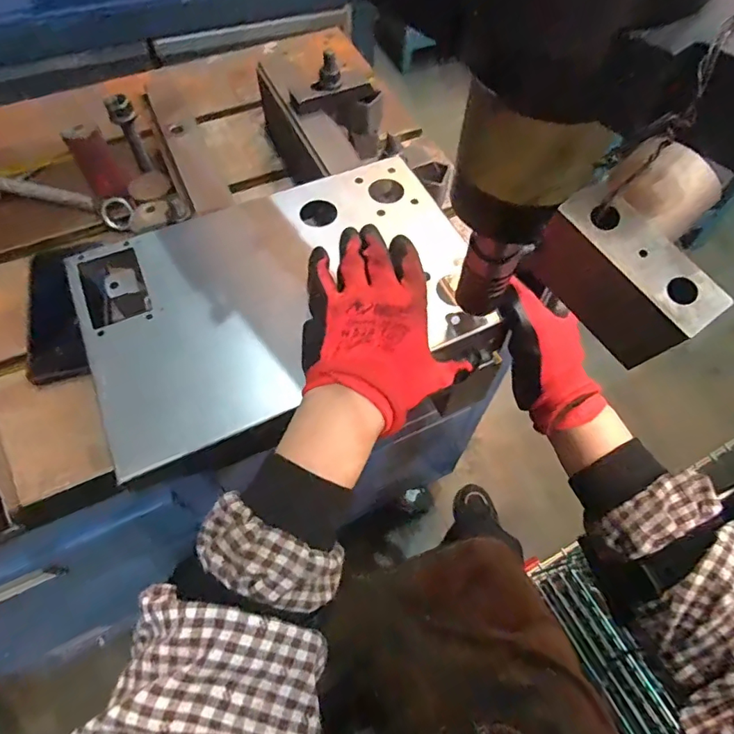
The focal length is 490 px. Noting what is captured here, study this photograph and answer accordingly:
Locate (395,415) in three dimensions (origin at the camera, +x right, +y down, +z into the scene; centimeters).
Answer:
(1.7, 3.0, 30.0)

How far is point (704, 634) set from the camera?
285 mm

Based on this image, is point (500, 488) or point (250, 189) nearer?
point (250, 189)

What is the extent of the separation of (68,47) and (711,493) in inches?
51.65

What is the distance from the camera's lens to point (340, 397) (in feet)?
0.96

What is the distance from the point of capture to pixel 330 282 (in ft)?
1.17

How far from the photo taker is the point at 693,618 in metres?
0.30

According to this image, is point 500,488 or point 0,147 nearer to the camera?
point 0,147

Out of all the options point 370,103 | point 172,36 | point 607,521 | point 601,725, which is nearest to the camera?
point 607,521

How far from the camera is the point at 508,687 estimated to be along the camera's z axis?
49.1 centimetres

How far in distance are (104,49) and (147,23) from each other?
10.7 cm

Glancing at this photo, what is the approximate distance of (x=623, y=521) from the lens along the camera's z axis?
0.32 m

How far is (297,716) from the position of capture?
0.24 metres

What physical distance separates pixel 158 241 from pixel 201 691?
1.050 ft

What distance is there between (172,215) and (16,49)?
2.936 feet

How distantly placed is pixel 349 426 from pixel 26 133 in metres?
0.70

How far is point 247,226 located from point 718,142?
12.91 inches

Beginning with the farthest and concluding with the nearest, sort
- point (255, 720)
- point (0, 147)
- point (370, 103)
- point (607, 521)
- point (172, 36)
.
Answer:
point (172, 36) > point (0, 147) > point (370, 103) > point (607, 521) > point (255, 720)

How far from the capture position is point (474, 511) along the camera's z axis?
45.44 inches

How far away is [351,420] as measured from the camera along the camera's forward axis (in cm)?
28.9

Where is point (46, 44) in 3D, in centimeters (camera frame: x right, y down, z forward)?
(-64.5, -64.9, 98.2)

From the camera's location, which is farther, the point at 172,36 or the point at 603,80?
the point at 172,36

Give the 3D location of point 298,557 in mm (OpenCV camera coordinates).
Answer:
(-36, 101, 257)
